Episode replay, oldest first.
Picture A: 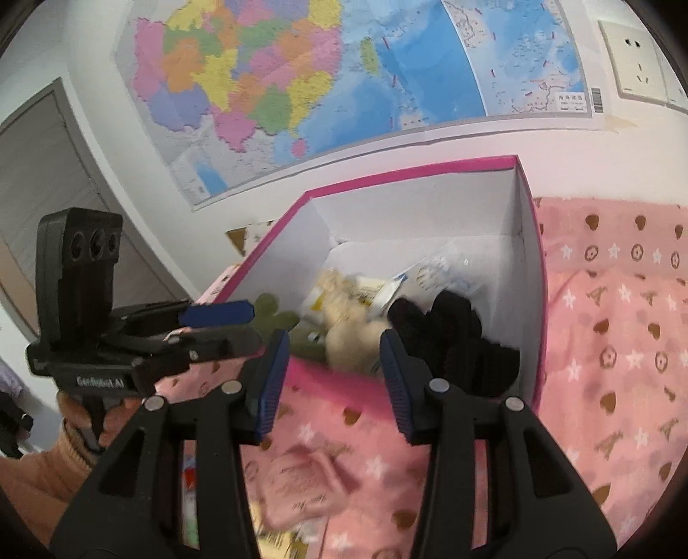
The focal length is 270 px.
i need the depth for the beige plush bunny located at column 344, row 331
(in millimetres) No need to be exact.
200 mm.
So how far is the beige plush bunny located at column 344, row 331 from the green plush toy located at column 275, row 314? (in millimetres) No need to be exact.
102 mm.
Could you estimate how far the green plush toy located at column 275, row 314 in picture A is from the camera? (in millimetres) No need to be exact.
275 mm.
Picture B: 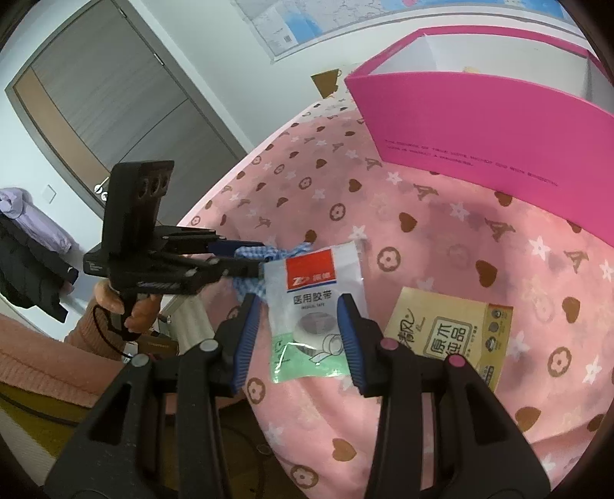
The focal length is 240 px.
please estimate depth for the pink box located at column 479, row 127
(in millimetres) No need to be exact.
115 mm.
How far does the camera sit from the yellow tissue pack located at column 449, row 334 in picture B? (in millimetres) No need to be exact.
94 mm.
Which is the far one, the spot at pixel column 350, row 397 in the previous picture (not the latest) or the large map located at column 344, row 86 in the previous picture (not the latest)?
The large map located at column 344, row 86 in the previous picture (not the latest).
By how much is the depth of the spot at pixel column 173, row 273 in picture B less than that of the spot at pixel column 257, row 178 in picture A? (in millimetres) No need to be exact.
318 mm.
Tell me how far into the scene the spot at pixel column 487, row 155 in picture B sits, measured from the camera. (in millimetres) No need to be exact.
127 mm.
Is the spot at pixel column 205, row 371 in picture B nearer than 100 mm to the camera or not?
Yes.
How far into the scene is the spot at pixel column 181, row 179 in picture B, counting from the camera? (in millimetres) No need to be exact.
1235 mm.
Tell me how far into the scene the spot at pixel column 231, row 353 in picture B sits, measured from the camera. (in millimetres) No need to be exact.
74 mm.
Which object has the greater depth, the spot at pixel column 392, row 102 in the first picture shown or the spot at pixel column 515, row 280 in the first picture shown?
The spot at pixel column 392, row 102 in the first picture shown.
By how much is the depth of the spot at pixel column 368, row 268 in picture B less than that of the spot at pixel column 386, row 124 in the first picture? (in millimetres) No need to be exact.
113 mm.
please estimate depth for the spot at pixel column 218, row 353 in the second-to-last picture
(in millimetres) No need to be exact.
130 mm.
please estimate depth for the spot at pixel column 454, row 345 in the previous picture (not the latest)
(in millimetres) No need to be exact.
155 mm.
